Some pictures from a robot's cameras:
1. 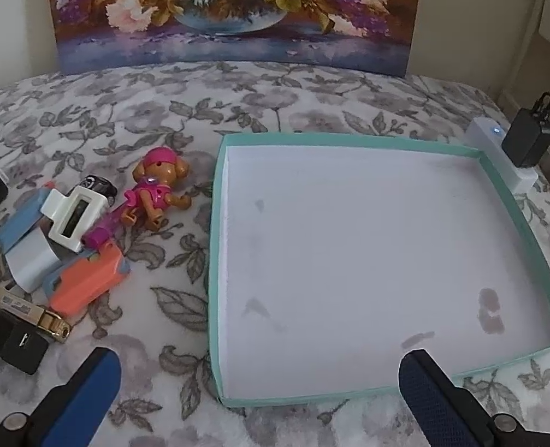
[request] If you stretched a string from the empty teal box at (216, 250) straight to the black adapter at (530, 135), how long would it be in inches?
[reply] 14.2
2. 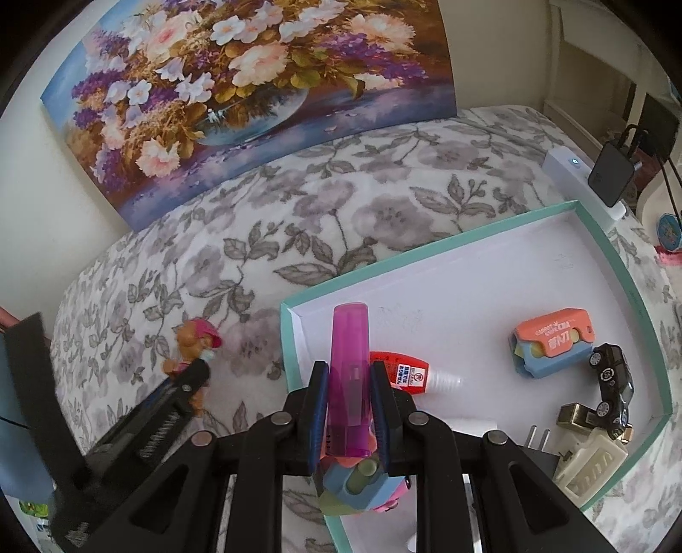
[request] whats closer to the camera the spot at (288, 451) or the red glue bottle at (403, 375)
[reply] spot at (288, 451)
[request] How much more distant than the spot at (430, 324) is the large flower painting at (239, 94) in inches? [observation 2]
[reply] 2.1
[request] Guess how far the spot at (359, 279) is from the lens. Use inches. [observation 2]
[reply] 7.5
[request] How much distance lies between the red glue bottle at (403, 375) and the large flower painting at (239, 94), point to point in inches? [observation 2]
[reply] 14.3
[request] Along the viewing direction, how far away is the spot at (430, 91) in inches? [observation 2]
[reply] 10.1
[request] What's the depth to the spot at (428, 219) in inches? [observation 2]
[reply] 8.8
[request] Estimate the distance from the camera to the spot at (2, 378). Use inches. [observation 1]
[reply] 6.8
